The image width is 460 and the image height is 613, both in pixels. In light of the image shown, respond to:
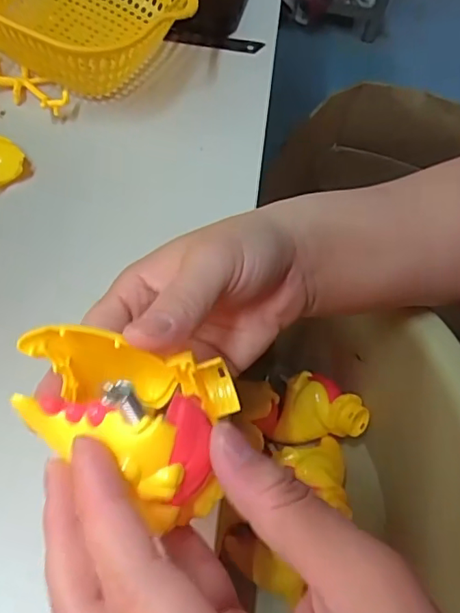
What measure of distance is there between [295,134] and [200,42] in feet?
2.017

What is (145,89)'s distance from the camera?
16.34 inches

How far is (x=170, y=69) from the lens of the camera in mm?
433

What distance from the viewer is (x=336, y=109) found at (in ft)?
3.114

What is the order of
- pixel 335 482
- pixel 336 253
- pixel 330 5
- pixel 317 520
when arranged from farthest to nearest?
pixel 330 5 → pixel 335 482 → pixel 336 253 → pixel 317 520

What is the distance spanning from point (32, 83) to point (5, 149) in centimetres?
7.5

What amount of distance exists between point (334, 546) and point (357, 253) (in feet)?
0.528

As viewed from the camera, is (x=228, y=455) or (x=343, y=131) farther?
(x=343, y=131)

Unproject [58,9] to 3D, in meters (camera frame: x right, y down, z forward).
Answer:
(-0.138, -0.240, 0.426)

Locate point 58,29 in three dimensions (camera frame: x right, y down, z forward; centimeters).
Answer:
(-13.4, -21.8, 41.4)

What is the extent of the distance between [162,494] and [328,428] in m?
0.272

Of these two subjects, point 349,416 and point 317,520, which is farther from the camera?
point 349,416

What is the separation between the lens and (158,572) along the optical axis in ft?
0.450

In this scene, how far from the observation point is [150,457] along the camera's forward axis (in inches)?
6.28

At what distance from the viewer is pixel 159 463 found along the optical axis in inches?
6.33

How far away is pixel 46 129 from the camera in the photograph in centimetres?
38.3

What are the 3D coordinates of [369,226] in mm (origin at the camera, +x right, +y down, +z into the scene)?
(73, -42, 292)

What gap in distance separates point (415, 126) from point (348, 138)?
117mm

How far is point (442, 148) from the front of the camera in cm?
102.4

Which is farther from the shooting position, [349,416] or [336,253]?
[349,416]

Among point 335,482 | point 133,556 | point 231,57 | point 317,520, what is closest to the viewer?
point 133,556

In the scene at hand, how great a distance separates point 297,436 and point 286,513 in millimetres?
271

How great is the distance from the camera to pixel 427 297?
32.2cm
